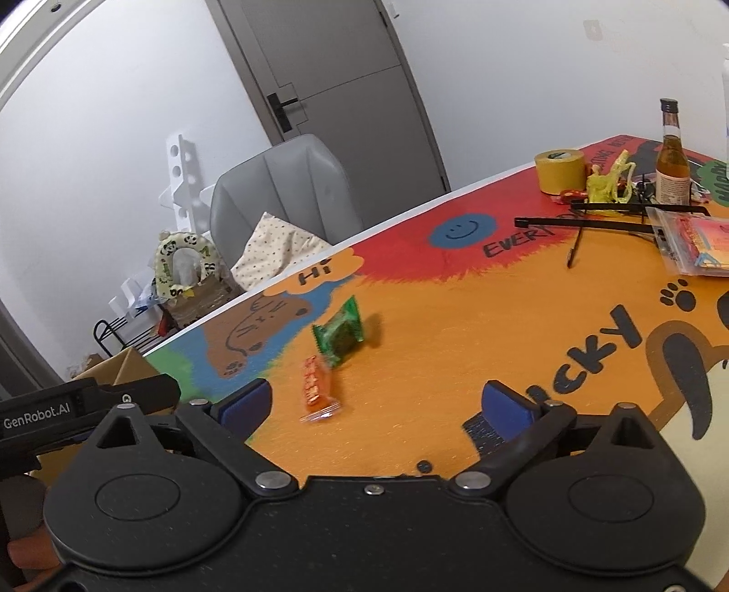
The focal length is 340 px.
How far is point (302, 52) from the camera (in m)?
1.444
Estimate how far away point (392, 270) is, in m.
0.427
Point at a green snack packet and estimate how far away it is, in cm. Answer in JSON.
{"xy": [337, 338], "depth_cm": 32.0}
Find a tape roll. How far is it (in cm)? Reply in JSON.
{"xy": [560, 169], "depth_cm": 40.3}
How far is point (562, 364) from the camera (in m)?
0.230
